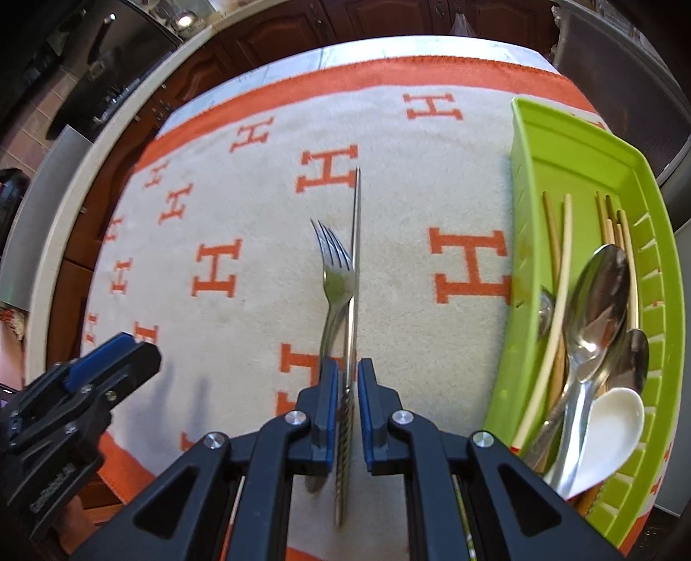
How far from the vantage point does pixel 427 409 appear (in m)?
0.121

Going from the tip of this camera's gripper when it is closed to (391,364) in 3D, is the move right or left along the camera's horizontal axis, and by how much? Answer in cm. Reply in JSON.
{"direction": "right", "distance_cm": 2.2}

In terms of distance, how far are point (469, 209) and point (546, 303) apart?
0.072m

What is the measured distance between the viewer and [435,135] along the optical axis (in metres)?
0.162

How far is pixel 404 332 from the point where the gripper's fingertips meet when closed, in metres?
0.035

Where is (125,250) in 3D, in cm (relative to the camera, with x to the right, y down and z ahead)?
(-27.7, -5.9, 24.1)

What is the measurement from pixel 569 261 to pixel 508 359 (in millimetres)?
69

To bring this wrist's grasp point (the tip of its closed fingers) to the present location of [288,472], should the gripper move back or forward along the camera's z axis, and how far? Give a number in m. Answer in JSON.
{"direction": "back", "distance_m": 0.068}

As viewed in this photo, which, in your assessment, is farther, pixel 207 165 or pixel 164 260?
pixel 207 165

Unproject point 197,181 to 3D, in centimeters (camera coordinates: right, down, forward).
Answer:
(-15.6, -12.1, 22.4)

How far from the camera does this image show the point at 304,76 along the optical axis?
23.6 cm

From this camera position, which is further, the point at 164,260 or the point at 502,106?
the point at 164,260

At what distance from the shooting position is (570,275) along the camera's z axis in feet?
0.371

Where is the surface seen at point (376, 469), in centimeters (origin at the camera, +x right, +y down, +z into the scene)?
(0.9, 5.1, 6.7)

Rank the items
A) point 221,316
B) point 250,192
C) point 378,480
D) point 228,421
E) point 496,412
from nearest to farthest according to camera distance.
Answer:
point 496,412 → point 378,480 → point 228,421 → point 221,316 → point 250,192

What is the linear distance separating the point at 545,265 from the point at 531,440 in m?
0.097

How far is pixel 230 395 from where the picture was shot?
152 millimetres

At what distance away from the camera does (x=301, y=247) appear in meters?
0.165

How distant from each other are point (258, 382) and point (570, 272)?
201mm

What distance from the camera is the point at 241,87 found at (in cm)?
28.3

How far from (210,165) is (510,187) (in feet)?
0.898

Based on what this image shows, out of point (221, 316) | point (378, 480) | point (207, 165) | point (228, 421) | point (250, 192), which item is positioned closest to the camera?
point (378, 480)

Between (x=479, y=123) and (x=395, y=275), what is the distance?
0.490ft

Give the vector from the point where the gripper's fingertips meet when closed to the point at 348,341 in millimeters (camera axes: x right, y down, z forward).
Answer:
(0, -13, 10)

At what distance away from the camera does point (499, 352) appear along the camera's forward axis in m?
0.118

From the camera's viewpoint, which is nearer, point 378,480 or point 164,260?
point 378,480

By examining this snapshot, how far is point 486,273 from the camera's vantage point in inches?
5.12
